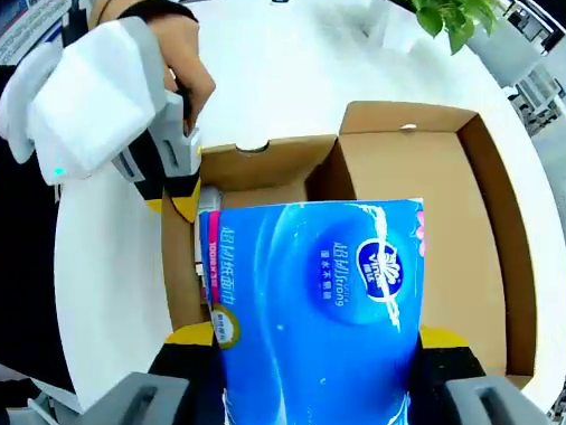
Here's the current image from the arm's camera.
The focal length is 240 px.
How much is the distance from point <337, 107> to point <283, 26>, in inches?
about 11.3in

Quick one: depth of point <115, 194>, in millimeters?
about 267mm

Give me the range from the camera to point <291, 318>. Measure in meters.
about 0.079m

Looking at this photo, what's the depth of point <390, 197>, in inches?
about 7.3in

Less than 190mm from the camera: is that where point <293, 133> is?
nope

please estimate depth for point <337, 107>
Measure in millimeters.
about 335mm

